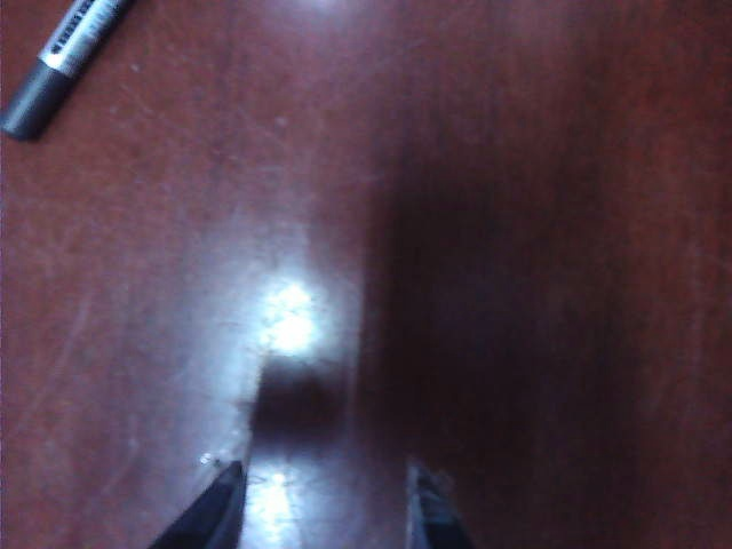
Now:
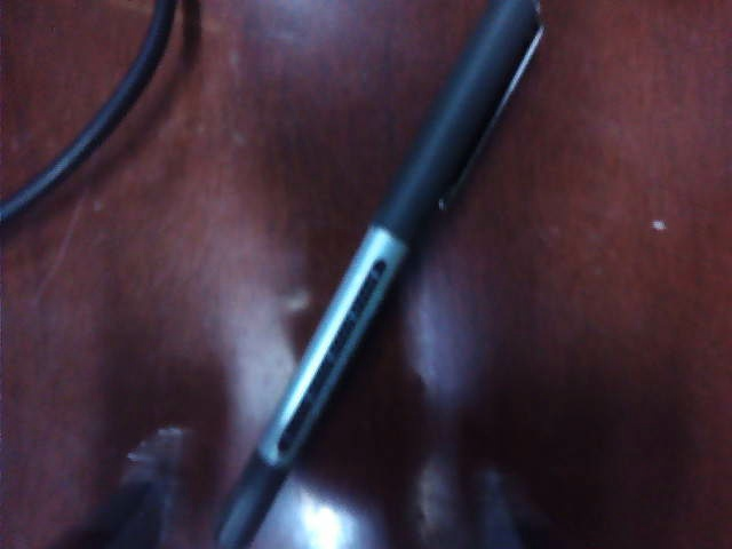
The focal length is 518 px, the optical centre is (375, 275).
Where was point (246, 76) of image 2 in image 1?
out of view
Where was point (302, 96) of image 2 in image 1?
out of view
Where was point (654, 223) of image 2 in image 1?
out of view
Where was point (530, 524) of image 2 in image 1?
on the gripper
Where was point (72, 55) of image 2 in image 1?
out of view
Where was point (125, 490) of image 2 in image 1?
on the gripper
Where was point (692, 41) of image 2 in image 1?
out of view
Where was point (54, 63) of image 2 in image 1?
out of view
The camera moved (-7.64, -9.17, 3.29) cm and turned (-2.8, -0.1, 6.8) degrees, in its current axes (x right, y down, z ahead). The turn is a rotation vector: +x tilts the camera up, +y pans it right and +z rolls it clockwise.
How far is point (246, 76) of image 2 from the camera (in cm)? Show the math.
Match in image 1: out of view, so can't triangulate
Estimated depth ~ 11.6 cm
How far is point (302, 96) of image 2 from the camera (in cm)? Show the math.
Match in image 1: out of view, so can't triangulate
Estimated depth ~ 11.6 cm
